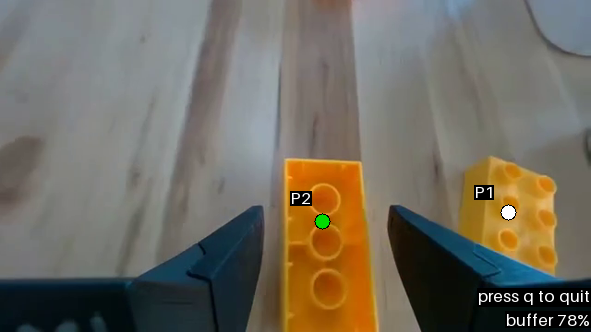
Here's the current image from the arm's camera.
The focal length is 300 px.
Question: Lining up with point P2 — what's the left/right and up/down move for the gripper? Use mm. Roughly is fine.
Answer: 2mm left and 4mm down

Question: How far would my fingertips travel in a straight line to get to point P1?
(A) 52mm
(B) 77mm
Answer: (B)

